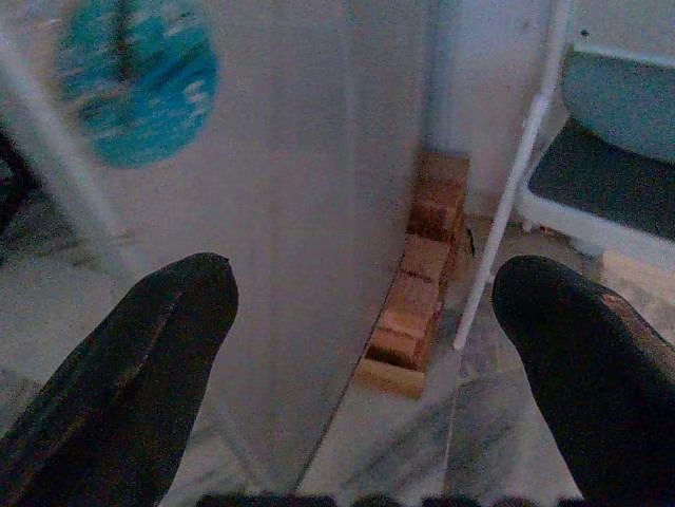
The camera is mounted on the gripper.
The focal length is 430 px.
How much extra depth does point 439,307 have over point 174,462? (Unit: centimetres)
75.8 centimeters

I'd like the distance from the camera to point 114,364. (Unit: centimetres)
6.1 centimeters

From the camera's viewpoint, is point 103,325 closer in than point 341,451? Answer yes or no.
yes

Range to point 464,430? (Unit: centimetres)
76.8 centimeters

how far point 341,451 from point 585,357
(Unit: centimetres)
74.9 centimeters

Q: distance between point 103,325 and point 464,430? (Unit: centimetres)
80.6 centimeters

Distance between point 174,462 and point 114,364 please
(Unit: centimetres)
2.6 centimeters

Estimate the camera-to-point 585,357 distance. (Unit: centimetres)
7.3 centimeters

